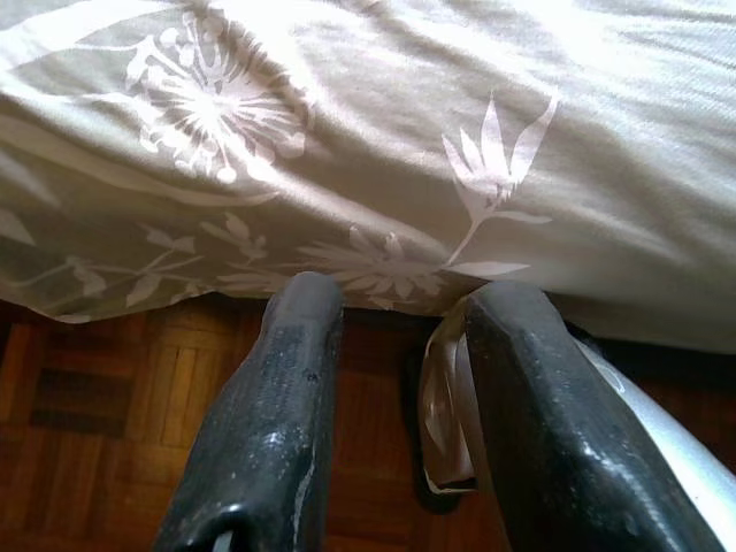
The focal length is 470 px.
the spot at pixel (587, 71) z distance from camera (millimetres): 199
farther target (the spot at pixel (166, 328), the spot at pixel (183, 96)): spot at pixel (166, 328)
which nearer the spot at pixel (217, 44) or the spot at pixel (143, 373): spot at pixel (217, 44)
